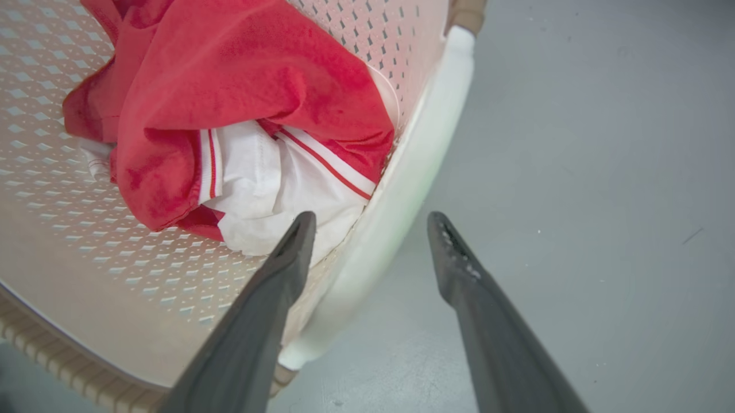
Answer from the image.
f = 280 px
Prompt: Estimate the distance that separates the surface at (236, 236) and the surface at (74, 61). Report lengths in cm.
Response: 20.5 cm

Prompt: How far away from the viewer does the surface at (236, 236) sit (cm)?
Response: 21.6 cm

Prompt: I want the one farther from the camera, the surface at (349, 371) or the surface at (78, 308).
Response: the surface at (349, 371)

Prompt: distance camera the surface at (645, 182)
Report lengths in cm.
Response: 22.4 cm

